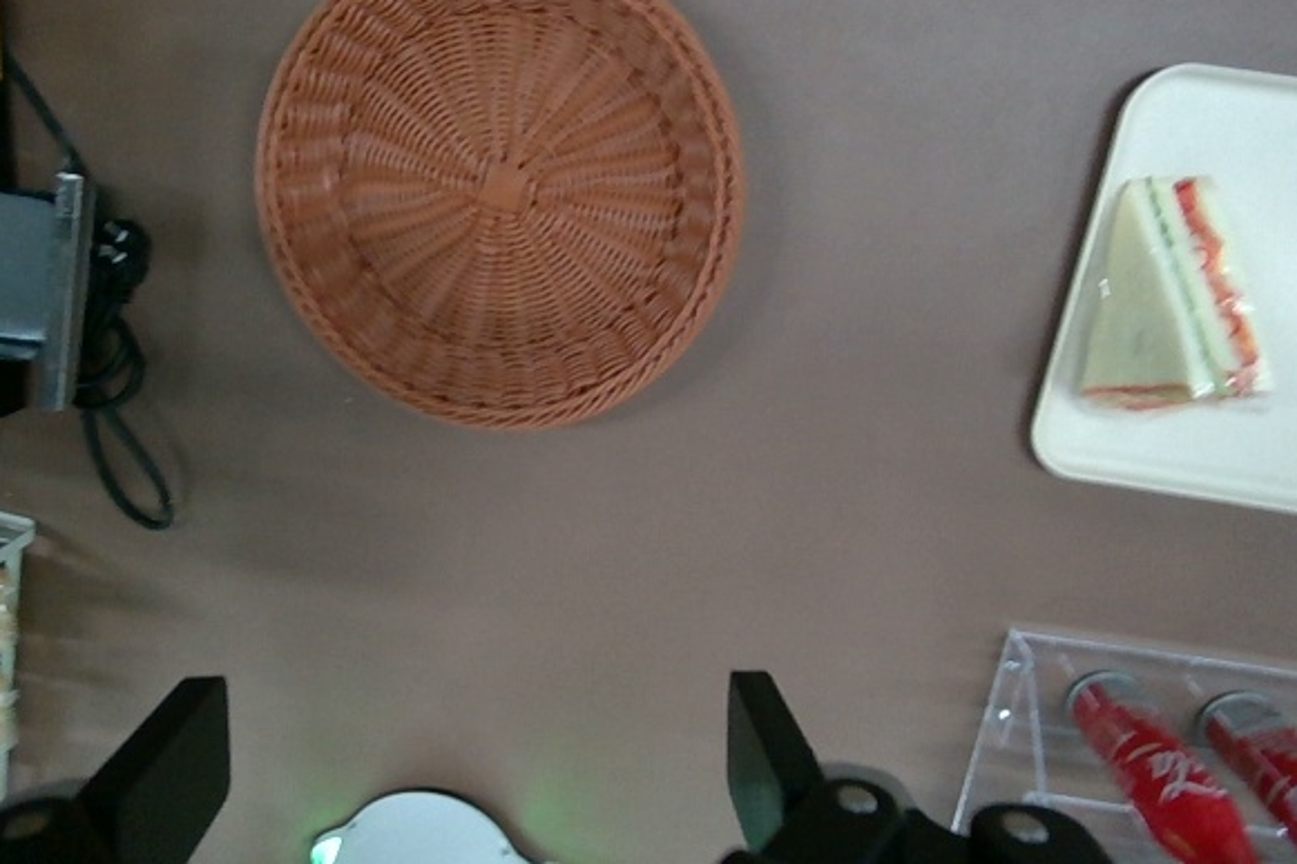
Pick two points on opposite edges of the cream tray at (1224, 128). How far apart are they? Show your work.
Physical span ≈ 27.4 cm
Edges: (1168, 494), (1221, 67)
Apparent span = sqrt((1221 - 1168)^2 + (494 - 67)^2) = 430 px
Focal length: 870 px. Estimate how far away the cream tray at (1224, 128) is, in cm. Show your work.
Depth = focal length * physical span / apparent span = 870 * 27.4 / 430 = 55.4 cm
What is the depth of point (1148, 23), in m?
0.511
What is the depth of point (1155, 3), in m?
0.508
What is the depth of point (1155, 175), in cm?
53.0
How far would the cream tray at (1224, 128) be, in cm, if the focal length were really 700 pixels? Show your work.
Depth = focal length * physical span / apparent span = 700 * 27.4 / 430 = 44.6 cm
